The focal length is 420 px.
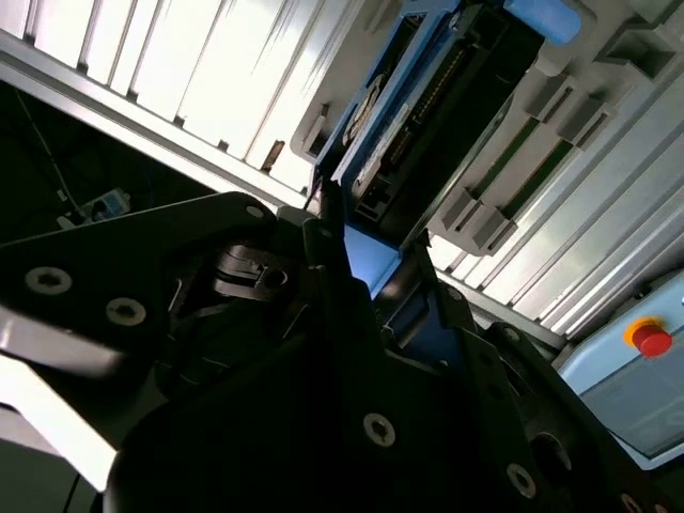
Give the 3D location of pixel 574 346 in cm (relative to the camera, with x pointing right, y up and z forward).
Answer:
(24.2, -9.6, 43.5)

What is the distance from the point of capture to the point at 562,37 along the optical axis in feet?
0.381

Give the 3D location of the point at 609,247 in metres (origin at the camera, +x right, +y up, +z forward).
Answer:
(0.257, 0.007, 0.401)

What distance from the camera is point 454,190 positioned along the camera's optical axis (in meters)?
0.362

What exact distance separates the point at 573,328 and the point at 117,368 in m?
0.484

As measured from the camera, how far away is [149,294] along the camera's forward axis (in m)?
0.072

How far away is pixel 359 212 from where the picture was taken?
0.134 m

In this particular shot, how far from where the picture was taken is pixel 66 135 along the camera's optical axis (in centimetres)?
115.9

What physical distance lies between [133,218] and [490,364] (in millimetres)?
81

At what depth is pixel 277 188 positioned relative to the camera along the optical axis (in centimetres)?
37.3

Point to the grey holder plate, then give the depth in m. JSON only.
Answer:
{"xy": [556, 119], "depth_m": 0.332}

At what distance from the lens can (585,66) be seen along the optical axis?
1.037 feet

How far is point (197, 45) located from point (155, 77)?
0.043 meters

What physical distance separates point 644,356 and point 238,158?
43.9 cm

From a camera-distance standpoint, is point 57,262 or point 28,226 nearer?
point 57,262

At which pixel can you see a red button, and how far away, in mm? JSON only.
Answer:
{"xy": [652, 340], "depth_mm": 384}

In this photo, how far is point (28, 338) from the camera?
61mm

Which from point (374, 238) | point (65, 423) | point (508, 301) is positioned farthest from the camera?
point (508, 301)

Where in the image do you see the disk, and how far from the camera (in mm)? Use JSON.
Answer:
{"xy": [418, 119], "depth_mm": 127}

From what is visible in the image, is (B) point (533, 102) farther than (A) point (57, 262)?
Yes
